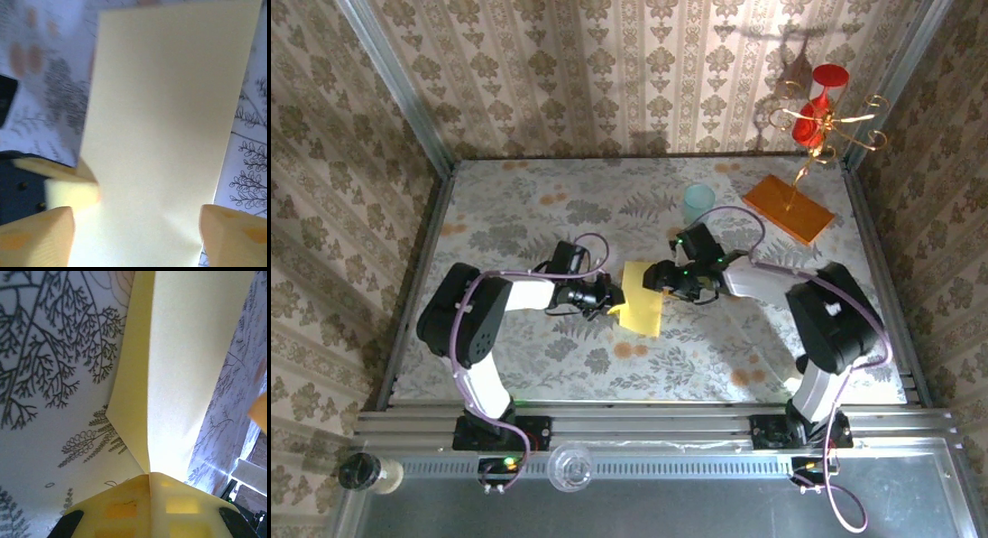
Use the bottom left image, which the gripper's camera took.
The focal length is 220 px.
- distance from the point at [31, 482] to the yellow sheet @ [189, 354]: 8.7 centimetres.
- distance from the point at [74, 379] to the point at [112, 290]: 2.8 centimetres.
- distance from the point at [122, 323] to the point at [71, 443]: 4.2 centimetres.
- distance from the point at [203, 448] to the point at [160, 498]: 14.0 centimetres.
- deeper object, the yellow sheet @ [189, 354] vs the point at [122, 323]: The yellow sheet @ [189, 354].
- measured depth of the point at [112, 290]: 6.2 centimetres.
